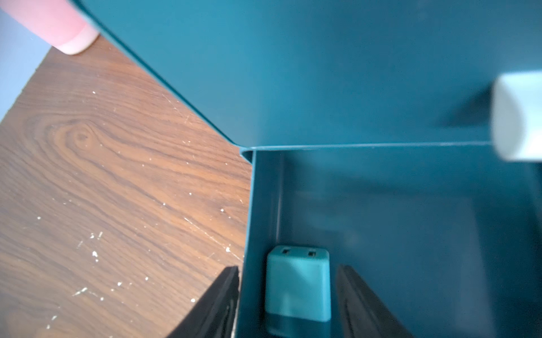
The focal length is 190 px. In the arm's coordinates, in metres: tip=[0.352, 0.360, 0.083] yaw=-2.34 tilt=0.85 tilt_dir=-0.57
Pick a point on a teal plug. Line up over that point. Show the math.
Teal plug: pixel (297, 288)
Going straight down, the gripper lands at: (294, 272)
Error right in the picture ≈ 0.001 m
Error up in the picture ≈ -0.009 m
Picture right, in the arm's axes = (cos(yaw), sin(yaw)) = (cos(-2.34), sin(-2.34)) = (-0.696, -0.718)
Picture up, in the arm's axes = (-sin(yaw), cos(yaw)) = (0.718, -0.696)
Move = error right · picture right + error up · picture up = 0.001 · (-0.696, -0.718) + (-0.009) · (0.718, -0.696) = (-0.007, 0.006) m
New position = tip + move = (0.352, 0.360) + (-0.007, 0.006) = (0.345, 0.366) m
Length of the move = √((-0.007)² + 0.006²) = 0.009 m
Lined up already (within 0.02 m)? 0.009 < 0.02, so yes
